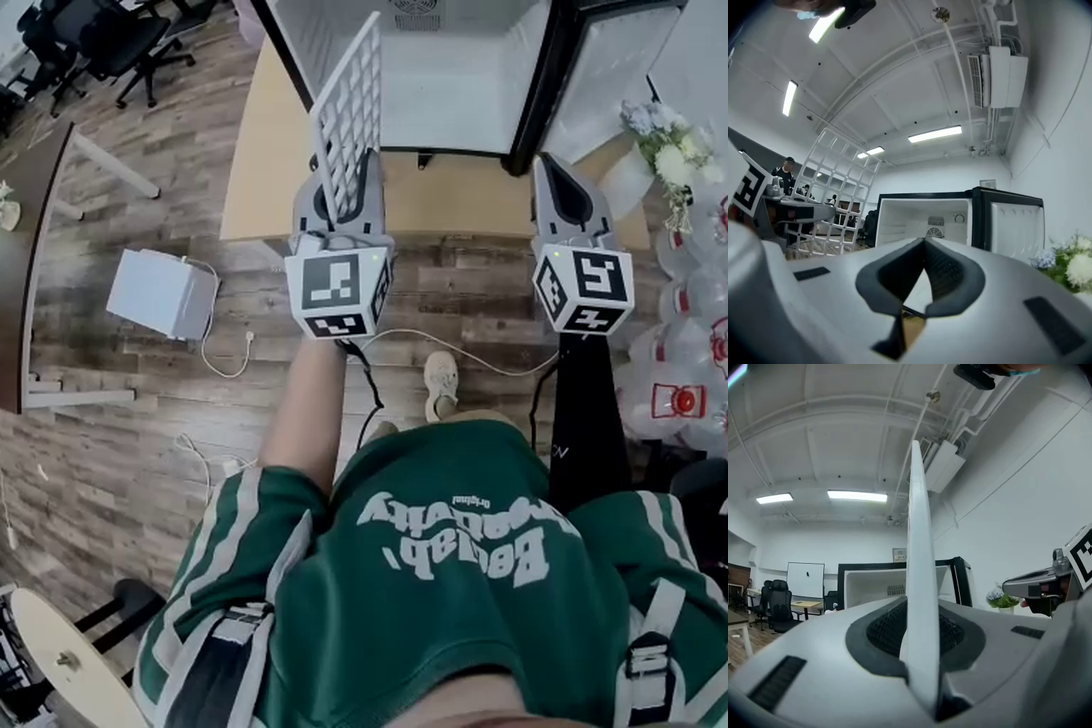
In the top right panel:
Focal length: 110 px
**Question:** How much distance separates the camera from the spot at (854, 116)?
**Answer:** Approx. 2.63 metres

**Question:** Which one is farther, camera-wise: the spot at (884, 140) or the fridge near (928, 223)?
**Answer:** The spot at (884, 140)

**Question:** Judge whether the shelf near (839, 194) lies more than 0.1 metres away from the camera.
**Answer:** Yes

